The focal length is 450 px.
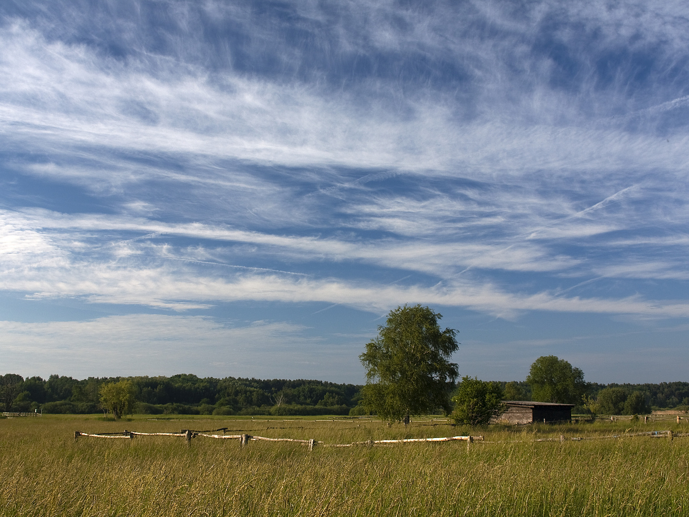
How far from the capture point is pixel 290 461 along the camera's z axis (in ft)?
35.1

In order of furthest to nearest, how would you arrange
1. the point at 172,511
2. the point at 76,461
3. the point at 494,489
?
the point at 76,461 > the point at 494,489 > the point at 172,511

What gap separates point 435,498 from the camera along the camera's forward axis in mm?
6315

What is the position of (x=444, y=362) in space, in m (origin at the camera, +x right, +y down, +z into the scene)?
(8.12, 8.62, 36.67)

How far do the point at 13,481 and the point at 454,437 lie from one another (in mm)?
11107

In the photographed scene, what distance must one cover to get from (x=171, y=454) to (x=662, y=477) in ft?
41.8

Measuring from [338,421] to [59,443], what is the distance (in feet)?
134

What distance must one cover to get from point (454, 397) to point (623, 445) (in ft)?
55.8

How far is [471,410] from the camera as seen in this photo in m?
28.5

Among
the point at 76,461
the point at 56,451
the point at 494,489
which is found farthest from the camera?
the point at 56,451

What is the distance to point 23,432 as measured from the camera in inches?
1074

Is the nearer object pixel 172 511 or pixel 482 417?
pixel 172 511

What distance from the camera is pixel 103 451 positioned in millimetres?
15053

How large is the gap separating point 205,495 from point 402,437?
547 inches

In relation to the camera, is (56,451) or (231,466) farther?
(56,451)

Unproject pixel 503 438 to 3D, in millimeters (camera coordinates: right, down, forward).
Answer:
(5338, 6125, 15176)

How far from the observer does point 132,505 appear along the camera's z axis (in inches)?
223

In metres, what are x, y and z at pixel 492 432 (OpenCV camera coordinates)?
(6.06, 7.21, 18.44)

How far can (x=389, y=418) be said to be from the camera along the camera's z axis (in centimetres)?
3676

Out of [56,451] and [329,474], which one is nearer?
[329,474]

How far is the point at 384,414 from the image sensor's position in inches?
1436

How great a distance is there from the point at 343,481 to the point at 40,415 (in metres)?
81.8

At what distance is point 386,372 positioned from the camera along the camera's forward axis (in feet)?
119
